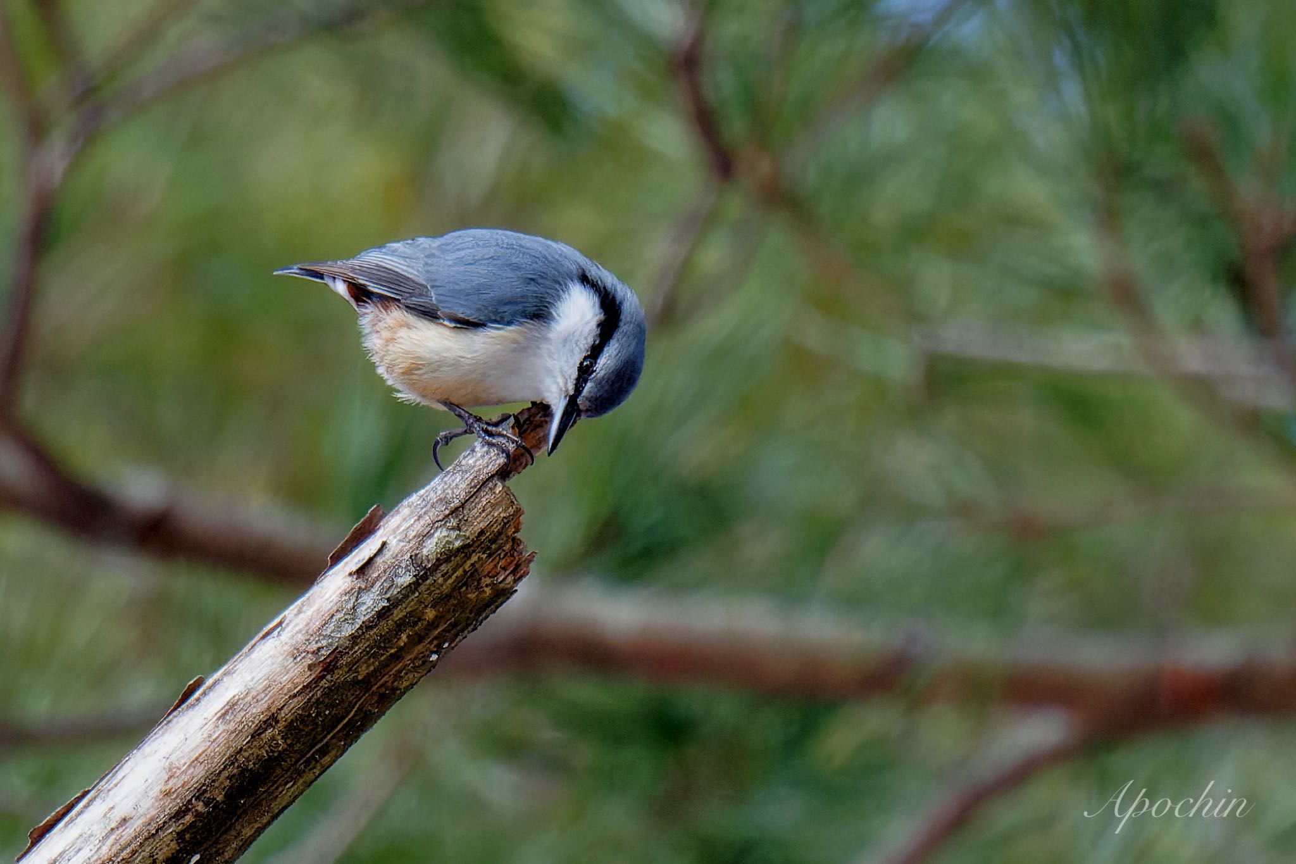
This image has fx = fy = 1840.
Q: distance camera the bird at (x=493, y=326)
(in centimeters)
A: Somewhere near 50.5 cm.
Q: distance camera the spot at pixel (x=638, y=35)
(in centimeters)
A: Somewhere near 57.6 cm.
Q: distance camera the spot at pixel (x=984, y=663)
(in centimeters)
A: Somewhere near 63.1 cm.
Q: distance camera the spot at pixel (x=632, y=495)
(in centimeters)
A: Somewhere near 58.5 cm.
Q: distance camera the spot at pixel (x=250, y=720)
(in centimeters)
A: Somewhere near 37.9 cm.
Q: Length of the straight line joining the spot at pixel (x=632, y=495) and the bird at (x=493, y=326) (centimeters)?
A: roughly 10.0 cm
